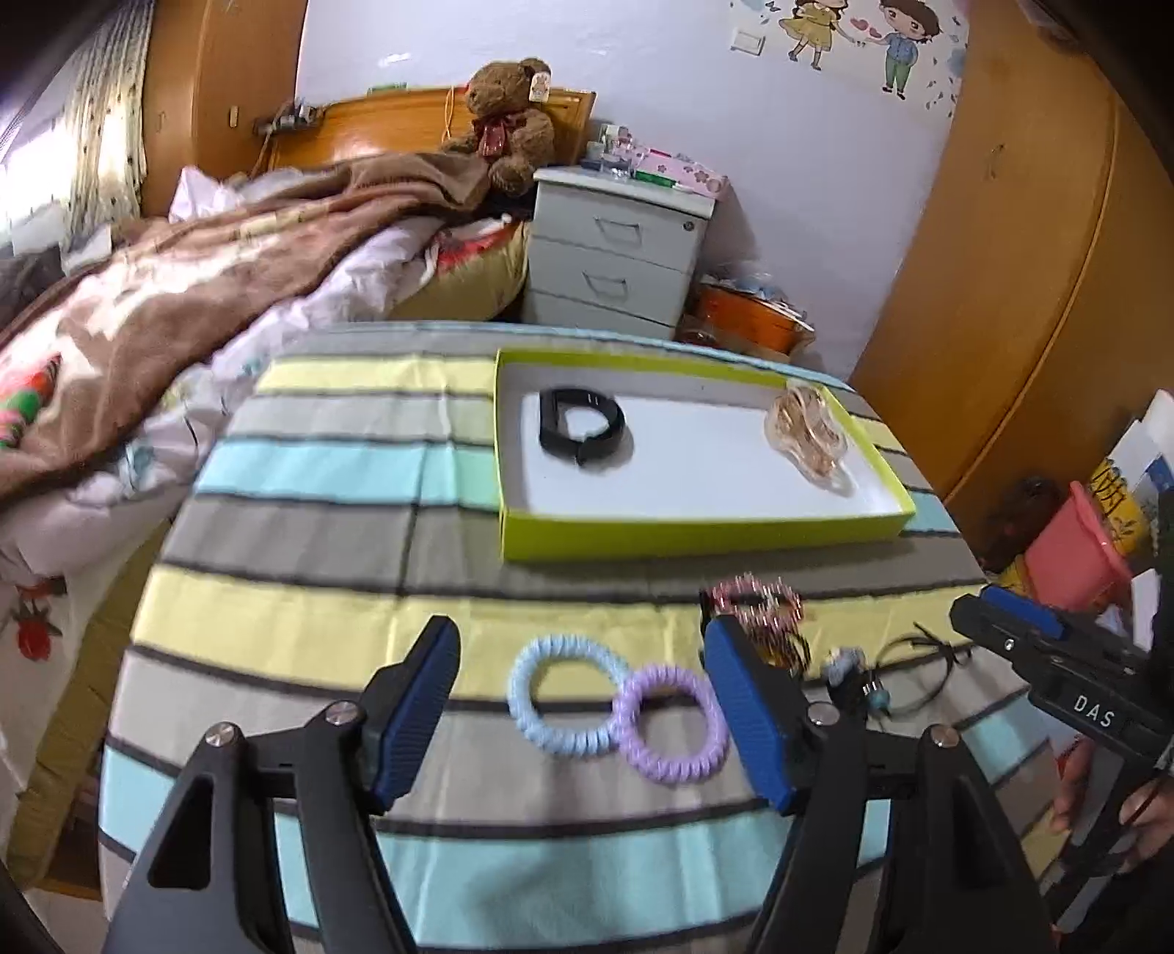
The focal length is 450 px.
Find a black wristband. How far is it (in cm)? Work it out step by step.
Pixel: (556, 442)
Edges: (540, 426), (624, 426)
Size in pixels = 624 − 540 = 84 px
Actual size ≈ 5.1 cm
Depth = focal length × actual size / size in pixels = 450 × 5.1 / 84 = 27.3 cm
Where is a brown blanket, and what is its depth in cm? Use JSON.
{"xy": [279, 246], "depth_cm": 63.9}
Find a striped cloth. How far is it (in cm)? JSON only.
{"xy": [340, 518], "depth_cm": 21.0}
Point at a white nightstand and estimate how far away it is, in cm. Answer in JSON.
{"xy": [613, 246], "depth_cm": 88.8}
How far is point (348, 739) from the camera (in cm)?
6.6
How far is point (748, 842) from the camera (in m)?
0.135
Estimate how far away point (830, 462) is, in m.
0.287
